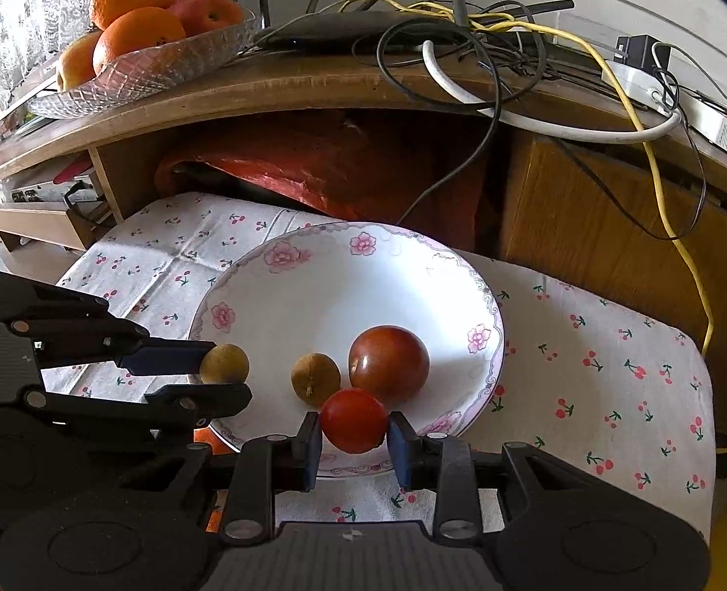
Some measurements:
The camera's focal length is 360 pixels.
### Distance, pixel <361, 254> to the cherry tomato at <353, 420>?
14.9 centimetres

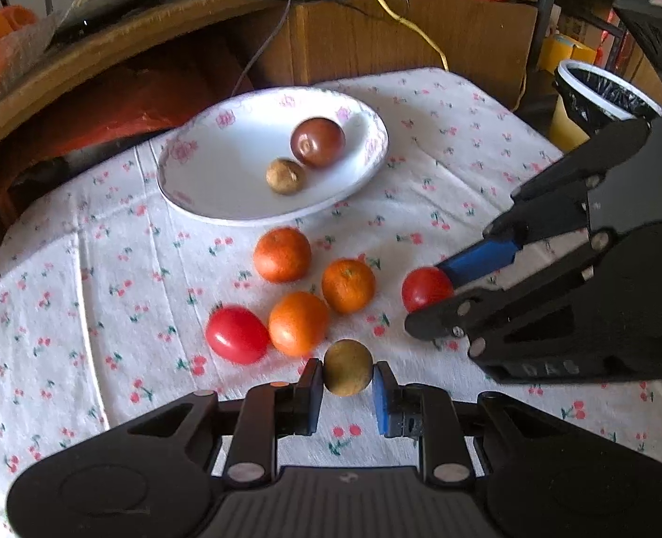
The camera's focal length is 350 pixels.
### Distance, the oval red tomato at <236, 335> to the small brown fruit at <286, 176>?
12.2 centimetres

